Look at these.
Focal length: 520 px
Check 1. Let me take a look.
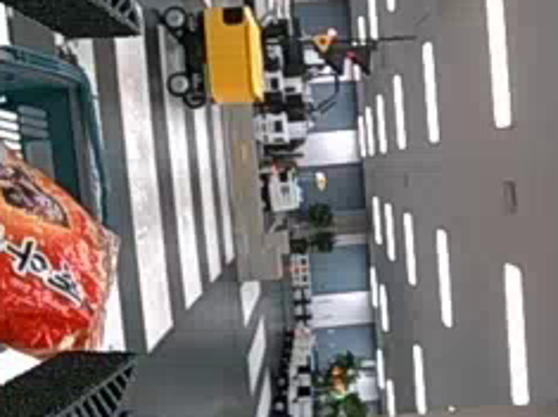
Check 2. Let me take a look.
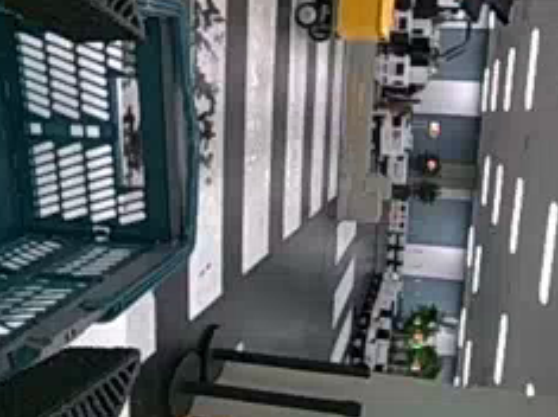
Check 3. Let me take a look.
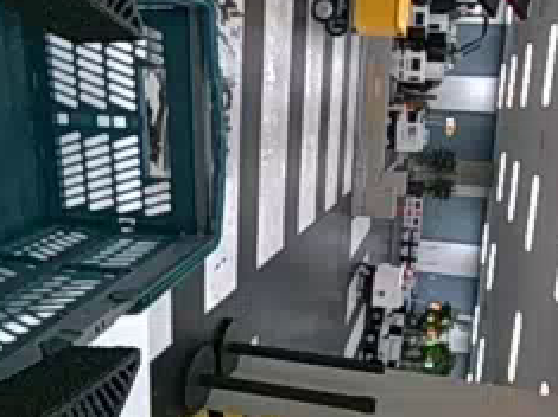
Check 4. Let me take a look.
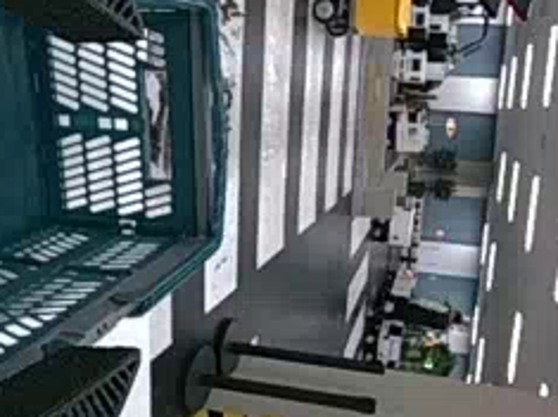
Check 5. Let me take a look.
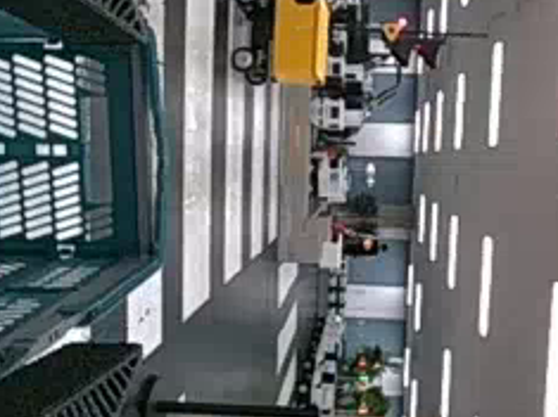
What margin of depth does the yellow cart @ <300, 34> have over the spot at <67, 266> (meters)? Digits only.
3.59

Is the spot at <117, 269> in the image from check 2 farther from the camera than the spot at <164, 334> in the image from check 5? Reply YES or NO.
NO

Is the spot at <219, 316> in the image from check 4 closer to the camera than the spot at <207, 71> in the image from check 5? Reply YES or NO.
YES

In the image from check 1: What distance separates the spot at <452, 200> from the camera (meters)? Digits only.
5.78

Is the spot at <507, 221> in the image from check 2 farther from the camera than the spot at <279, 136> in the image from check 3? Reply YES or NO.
YES

